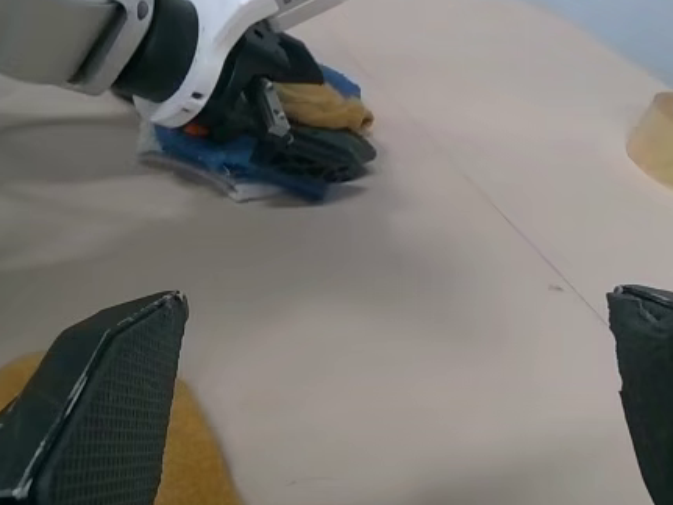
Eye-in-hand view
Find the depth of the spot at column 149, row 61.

Somewhere near 263 mm.

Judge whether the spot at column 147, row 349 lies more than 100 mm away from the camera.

No

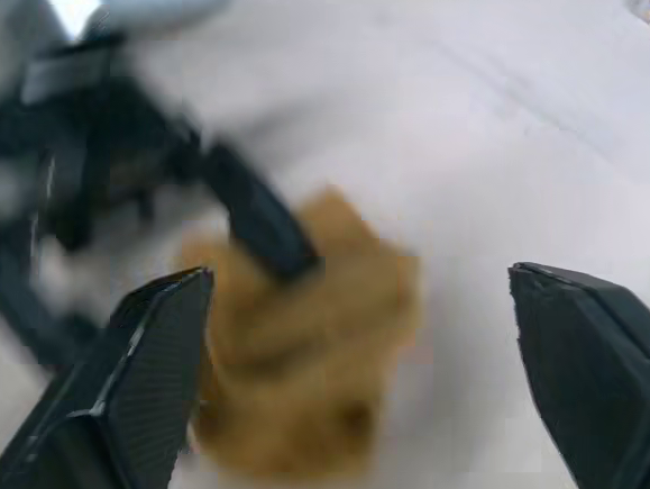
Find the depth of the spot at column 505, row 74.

Somewhere near 288 mm.

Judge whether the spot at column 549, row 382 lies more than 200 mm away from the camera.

No

